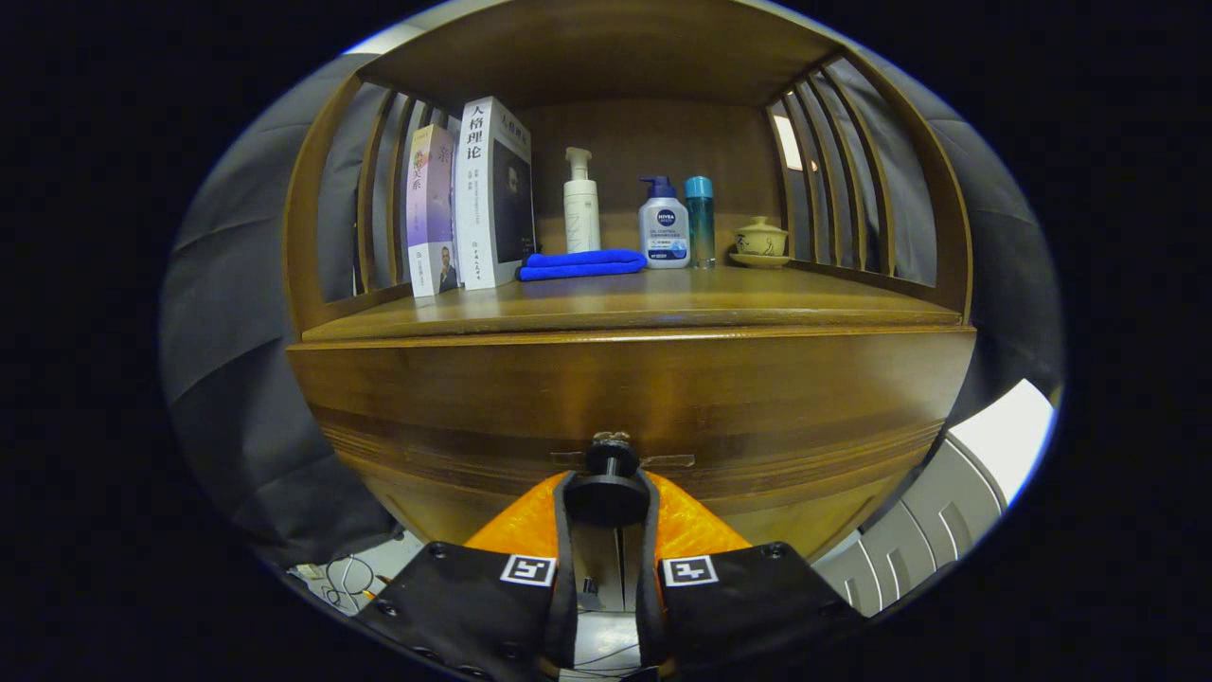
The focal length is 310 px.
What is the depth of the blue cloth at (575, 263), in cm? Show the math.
Actual size ≈ 13.2 cm
Edge pixels: (519, 268), (645, 258)
Apparent size = √((645 − 519)² + (268 − 258)²) = 126 px
Depth = focal length × actual size / apparent size = 310 × 13.2 / 126 = 32.5 cm
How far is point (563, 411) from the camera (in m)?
0.159
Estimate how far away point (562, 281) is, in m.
0.280
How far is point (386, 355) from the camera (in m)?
0.155
